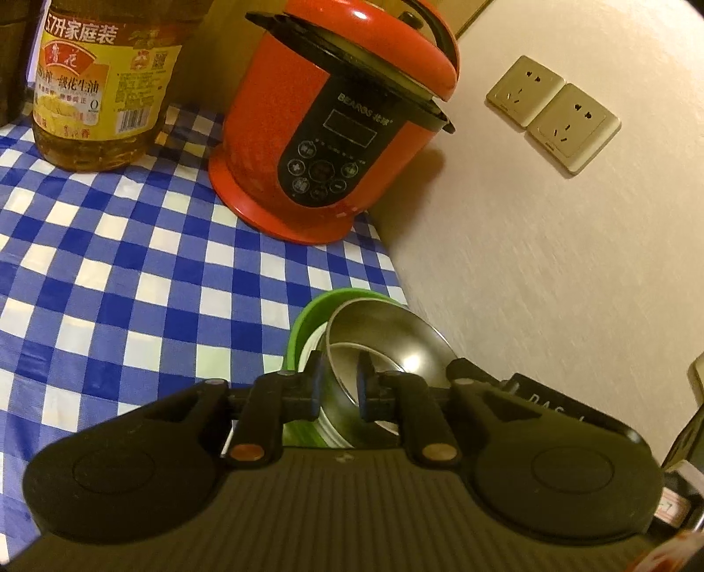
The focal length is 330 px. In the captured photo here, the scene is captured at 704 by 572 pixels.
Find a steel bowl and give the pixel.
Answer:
(396, 339)

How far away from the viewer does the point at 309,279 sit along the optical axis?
344mm

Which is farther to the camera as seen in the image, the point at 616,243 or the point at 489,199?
the point at 489,199

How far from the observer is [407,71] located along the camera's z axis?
24.4 centimetres

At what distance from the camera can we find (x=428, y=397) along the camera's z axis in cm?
8.8

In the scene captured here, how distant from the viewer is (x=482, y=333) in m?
0.330

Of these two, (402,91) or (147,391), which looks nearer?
(147,391)

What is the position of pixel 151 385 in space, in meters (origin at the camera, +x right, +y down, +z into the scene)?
(-0.132, 0.074, 0.190)

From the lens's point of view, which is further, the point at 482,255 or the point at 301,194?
the point at 482,255

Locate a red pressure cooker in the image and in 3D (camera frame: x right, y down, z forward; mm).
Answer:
[334, 131], at (-7, -123, 257)

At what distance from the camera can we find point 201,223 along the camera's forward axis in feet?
1.004

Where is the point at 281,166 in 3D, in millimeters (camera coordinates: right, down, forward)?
(-56, -102, 285)

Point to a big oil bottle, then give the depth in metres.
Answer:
(101, 88), 0.189 metres

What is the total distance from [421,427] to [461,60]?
0.516 meters

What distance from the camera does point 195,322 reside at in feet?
0.789

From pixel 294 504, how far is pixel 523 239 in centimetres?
33.6

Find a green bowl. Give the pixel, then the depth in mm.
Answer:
(307, 317), 203 mm

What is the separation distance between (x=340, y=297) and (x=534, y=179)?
25.0 centimetres

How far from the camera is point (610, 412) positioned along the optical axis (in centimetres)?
19.8

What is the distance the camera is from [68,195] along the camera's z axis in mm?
225

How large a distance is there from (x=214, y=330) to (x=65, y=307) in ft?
0.408
